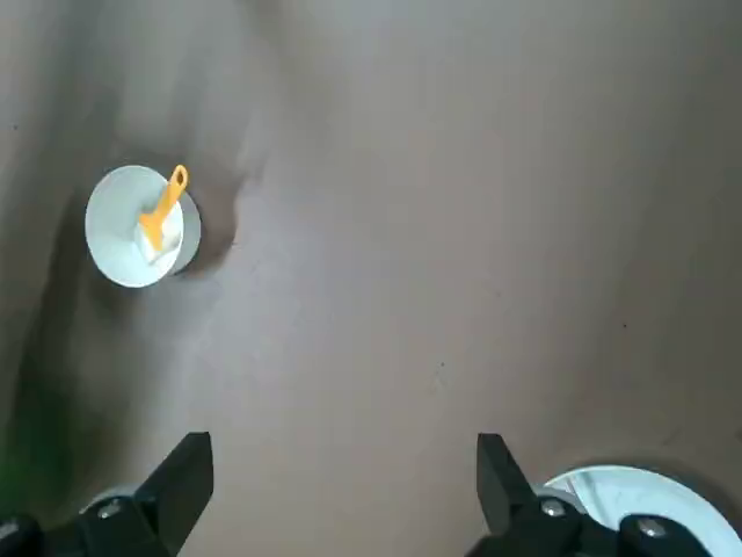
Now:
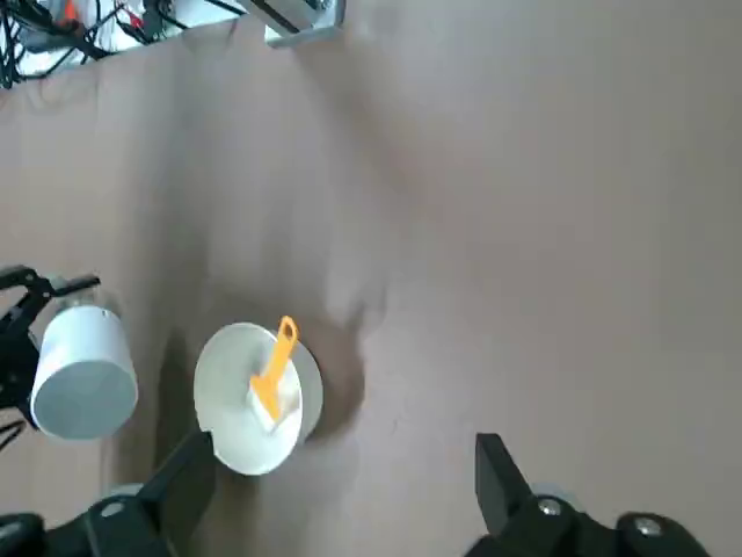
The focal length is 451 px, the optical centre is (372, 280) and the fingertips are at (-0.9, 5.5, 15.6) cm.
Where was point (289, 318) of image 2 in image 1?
[182, 167]
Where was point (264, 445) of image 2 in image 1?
[143, 270]
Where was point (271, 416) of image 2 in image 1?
[154, 249]
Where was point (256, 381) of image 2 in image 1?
[144, 218]
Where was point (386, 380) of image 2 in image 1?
[253, 232]
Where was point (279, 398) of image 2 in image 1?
[163, 236]
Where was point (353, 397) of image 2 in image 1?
[224, 243]
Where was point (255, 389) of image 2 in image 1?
[142, 225]
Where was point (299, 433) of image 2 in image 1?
[176, 261]
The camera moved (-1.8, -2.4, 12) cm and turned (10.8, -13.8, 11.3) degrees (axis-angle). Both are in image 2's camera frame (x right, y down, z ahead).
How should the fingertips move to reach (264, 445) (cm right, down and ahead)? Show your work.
In image 1: (143, 270)
Lens distortion: small
Without the rotation = (143, 270) rotated by (-10.8, 13.8, -11.3) degrees = (274, 385)
Shift in y = 385 - 445 = -60 px
Pixels from centre = 385 - 280 = 105 px
Depth = (focal length * move down - pixels from centre * move ahead) / shift = (451 * (-2.4) - 105 * 12) / (-60) = (-1082.4 - 1260) / (-60) = -2342.4 / (-60) = 39.0 cm
Right of the camera = (x - centre x) * depth / focal length = (264 - 372) * 39.0 / 451 = -9.3 cm
Down from the camera = (y - centre y) * depth / focal length = (445 - 280) * 39.0 / 451 = 14.3 cm
From the fingertips = (right, down, depth) - fingertips = (-9.3, 14.3, 39.0) - (-0.9, 5.5, 15.6) = (-8.4, 8.8, 23.4) cm
Would the fingertips close on that exact spot? no
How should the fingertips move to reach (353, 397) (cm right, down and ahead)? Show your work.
In image 1: (224, 243)
Lens distortion: small
Without the rotation = (224, 243) rotated by (-10.8, 13.8, -11.3) degrees = (341, 346)
Shift in y = 346 - 397 = -51 px
Pixels from centre = 346 - 280 = 66 px
Depth = (focal length * move down - pixels from centre * move ahead) / shift = (451 * (-2.4) - 66 * 12) / (-51) = (-1082.4 - 792) / (-51) = -1874.4 / (-51) = 36.8 cm
Right of the camera = (x - centre x) * depth / focal length = (353 - 372) * 36.8 / 451 = -1.6 cm
Down from the camera = (y - centre y) * depth / focal length = (397 - 280) * 36.8 / 451 = 9.5 cm
From the fingertips = (right, down, depth) - fingertips = (-1.6, 9.5, 36.8) - (-0.9, 5.5, 15.6) = (-0.7, 4.0, 21.2) cm
Would the fingertips close on that exact spot? no
